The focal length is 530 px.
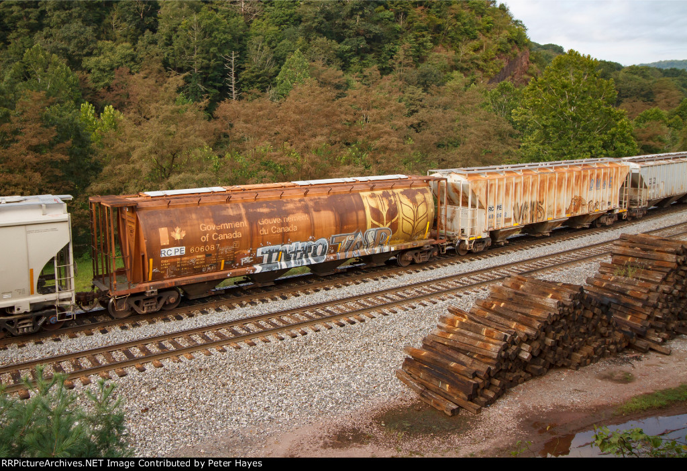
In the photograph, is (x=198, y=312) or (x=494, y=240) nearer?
(x=198, y=312)

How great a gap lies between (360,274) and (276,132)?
16.1 metres

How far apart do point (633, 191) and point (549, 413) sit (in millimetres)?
23901

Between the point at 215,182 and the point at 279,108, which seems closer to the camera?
the point at 215,182

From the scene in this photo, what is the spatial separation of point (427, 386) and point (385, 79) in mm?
52708

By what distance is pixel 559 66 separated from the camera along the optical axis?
41438 mm

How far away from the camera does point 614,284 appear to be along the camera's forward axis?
1405 centimetres

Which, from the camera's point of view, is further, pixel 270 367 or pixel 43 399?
pixel 270 367

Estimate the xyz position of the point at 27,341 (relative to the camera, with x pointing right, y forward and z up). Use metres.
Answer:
(-7.51, 12.72, -2.52)

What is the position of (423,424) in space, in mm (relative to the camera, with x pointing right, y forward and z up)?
(1388, 9336, -3303)

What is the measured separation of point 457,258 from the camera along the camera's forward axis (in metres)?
21.0

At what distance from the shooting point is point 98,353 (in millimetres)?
11977

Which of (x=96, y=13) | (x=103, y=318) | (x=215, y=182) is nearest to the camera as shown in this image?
(x=103, y=318)

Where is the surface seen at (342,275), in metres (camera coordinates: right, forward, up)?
(-0.03, 18.56, -1.40)

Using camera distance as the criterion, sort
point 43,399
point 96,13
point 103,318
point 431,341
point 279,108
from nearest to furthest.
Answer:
point 43,399, point 431,341, point 103,318, point 279,108, point 96,13

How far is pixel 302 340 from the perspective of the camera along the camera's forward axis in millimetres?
12727

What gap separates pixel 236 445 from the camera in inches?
337

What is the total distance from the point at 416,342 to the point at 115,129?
30758mm

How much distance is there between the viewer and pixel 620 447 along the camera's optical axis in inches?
292

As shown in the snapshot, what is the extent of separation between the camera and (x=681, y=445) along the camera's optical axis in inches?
290

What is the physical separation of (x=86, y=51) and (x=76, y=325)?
210 ft

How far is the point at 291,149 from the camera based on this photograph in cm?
2989

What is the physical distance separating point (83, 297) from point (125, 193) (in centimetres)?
1613
